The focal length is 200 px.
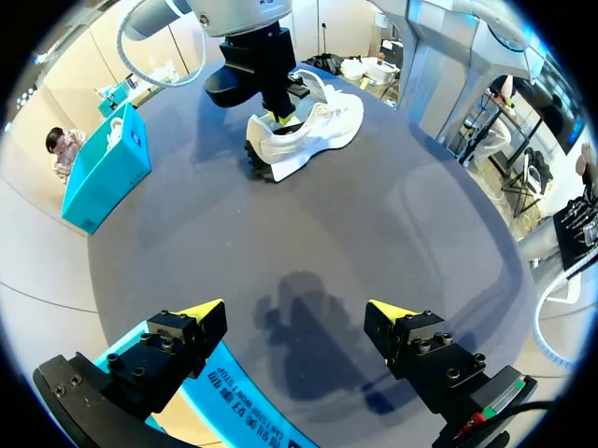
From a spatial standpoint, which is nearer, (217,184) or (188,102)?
(217,184)

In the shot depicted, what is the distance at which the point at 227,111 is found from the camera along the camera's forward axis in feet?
1.517

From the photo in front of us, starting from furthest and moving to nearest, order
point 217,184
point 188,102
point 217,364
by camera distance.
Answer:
point 188,102, point 217,184, point 217,364

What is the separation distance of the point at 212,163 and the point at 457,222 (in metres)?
0.531

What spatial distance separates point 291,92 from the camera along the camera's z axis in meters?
0.206

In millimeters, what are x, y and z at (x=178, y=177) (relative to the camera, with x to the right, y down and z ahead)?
(-270, -116, 383)

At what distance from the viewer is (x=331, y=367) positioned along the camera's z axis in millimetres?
236

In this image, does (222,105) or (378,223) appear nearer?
(222,105)

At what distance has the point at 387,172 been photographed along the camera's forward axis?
1.152 feet

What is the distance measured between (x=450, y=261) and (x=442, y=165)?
0.754 ft

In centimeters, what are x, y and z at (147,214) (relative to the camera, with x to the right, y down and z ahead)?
(-34.2, -3.3, 35.5)

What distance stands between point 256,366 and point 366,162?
412mm

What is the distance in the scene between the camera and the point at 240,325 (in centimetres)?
26.7

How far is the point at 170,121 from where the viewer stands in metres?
0.487

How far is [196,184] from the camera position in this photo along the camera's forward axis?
0.370 metres

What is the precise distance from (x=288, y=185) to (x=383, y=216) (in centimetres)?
17.8

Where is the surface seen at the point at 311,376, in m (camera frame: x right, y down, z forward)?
(0.021, 0.219, 0.232)

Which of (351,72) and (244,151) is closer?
(244,151)

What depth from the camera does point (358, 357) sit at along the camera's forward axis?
23.8cm

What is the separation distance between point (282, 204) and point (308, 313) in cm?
18.2

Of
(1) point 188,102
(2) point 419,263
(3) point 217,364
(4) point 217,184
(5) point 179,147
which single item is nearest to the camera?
(3) point 217,364

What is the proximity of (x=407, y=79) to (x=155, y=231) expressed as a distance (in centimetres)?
102.5

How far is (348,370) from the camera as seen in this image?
0.761 ft
